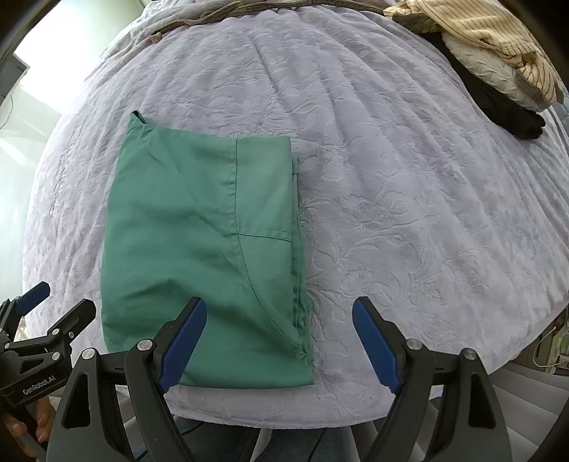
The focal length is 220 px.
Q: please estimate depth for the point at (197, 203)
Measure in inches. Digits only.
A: 7.2
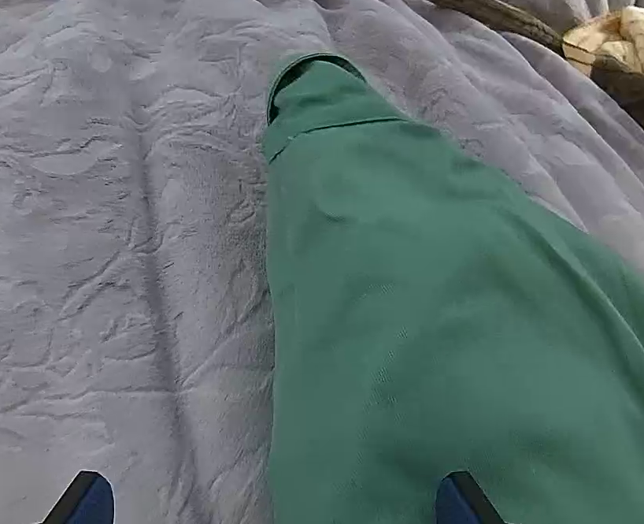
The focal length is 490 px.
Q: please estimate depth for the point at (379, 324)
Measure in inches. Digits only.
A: 5.0
